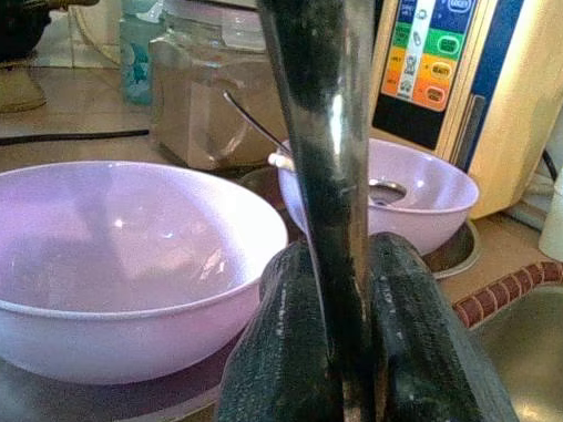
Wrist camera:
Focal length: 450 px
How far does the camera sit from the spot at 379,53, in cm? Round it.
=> 39 centimeters.
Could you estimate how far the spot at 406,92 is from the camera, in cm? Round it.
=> 38 centimeters.
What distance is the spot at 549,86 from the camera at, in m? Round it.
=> 0.35 meters.
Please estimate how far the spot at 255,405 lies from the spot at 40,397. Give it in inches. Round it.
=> 6 inches.
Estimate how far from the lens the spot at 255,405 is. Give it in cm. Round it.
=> 6 centimeters.
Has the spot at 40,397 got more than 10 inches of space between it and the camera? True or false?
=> False.
